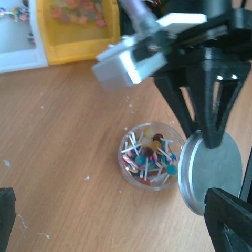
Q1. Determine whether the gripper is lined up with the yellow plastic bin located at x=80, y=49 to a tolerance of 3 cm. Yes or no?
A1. no

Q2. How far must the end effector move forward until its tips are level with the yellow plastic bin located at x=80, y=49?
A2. The forward distance from the fingertips along the tool axis to the yellow plastic bin located at x=80, y=49 is 27.6 cm.

